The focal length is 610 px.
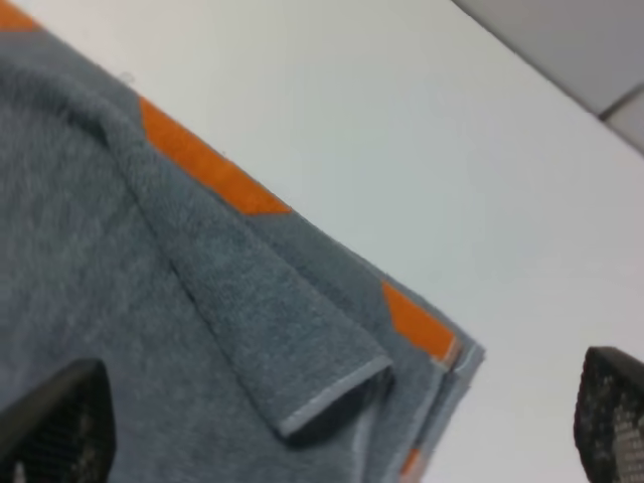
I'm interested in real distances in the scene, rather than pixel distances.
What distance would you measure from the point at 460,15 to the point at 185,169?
0.666 feet

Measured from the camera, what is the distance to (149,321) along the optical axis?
279 millimetres

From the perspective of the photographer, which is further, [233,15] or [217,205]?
[233,15]

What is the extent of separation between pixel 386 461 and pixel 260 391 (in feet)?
0.23

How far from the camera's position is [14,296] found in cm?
27.2

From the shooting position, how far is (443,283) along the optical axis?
32.6 centimetres

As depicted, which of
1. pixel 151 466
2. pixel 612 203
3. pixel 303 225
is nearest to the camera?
pixel 151 466

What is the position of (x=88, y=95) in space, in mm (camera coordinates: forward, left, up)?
(296, 113, 70)

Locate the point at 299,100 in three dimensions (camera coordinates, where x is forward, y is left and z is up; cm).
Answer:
(33.7, 1.4, 7.8)

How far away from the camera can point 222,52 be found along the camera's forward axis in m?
0.33

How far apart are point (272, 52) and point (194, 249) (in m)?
0.13

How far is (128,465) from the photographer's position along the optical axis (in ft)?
0.86

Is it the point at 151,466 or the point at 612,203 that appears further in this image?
the point at 612,203

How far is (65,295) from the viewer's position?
0.28 m

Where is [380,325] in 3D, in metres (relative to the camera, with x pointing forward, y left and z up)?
(0.300, -0.028, -0.041)

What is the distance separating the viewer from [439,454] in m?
0.30

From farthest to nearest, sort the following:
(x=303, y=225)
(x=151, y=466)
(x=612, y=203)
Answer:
(x=612, y=203) → (x=303, y=225) → (x=151, y=466)

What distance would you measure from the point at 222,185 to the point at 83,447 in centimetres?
21.7

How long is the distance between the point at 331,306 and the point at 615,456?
7.39 inches

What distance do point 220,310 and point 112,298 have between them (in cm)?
5.2

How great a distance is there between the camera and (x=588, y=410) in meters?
0.11

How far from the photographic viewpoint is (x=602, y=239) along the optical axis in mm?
359

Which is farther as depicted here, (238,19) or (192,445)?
(238,19)
